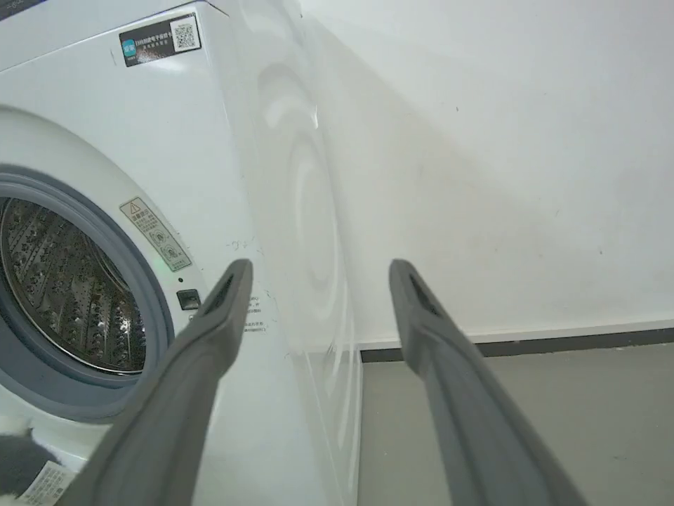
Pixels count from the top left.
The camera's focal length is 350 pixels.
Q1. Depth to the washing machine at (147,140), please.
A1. 10.8 inches

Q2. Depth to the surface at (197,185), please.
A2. 11.1 inches

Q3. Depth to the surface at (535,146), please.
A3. 28.7 inches

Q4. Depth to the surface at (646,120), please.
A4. 27.3 inches

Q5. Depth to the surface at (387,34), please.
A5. 26.9 inches

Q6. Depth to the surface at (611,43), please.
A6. 25.7 inches

